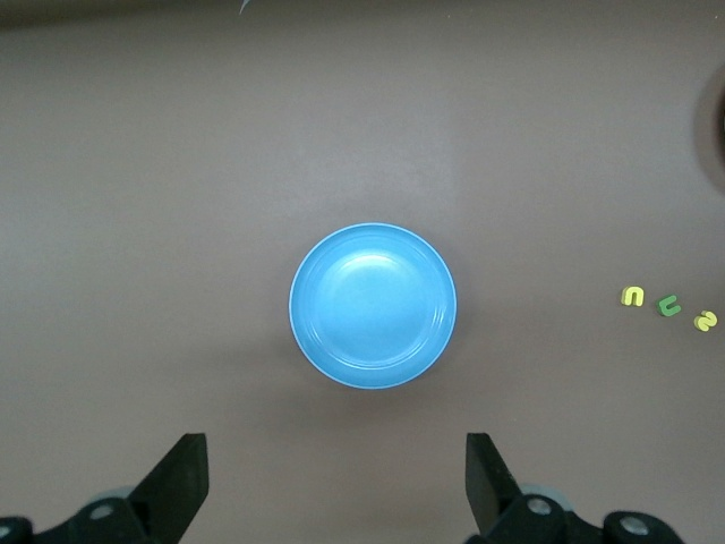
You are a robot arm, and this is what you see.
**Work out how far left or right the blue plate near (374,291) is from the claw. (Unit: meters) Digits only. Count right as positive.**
0.020

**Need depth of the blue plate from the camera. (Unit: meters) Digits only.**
0.537

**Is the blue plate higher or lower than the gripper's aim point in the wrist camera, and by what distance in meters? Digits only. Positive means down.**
-0.011

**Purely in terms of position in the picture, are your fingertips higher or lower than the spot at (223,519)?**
higher

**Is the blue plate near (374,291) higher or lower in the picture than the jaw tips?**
higher

